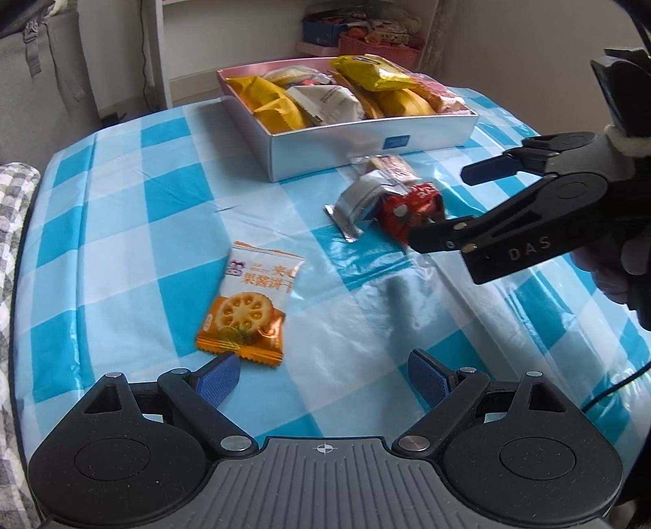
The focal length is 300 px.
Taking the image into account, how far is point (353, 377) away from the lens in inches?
6.34

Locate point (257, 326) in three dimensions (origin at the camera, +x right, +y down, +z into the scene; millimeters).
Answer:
(-37, 24, 159)

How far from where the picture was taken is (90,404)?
6.5 cm

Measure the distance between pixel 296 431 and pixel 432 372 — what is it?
0.249 feet

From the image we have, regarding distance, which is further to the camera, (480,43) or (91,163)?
(480,43)

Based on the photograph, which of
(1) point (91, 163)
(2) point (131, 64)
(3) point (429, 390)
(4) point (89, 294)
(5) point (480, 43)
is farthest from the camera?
(5) point (480, 43)

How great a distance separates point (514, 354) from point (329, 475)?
184 millimetres

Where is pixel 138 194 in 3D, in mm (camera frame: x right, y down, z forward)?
(-159, -73, 214)

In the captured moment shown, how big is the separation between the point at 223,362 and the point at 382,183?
0.16 meters

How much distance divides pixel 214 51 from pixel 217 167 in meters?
1.10

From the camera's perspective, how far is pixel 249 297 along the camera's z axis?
166 millimetres

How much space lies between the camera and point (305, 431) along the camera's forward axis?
0.463ft

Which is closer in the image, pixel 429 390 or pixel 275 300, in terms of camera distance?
pixel 429 390

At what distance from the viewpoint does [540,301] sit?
20.6 centimetres

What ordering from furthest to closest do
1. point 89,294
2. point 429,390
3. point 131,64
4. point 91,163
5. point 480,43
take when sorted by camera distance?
point 480,43 → point 131,64 → point 91,163 → point 89,294 → point 429,390

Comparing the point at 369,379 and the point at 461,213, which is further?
the point at 461,213

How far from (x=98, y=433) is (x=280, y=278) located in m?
0.13

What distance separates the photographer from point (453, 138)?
11.82 inches

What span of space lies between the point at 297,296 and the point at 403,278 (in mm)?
74

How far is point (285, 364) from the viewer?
0.526ft

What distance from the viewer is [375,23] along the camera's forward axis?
2.669 feet

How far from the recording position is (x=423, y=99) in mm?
298

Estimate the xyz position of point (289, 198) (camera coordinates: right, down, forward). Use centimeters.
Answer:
(-2.9, -6.6, 23.3)
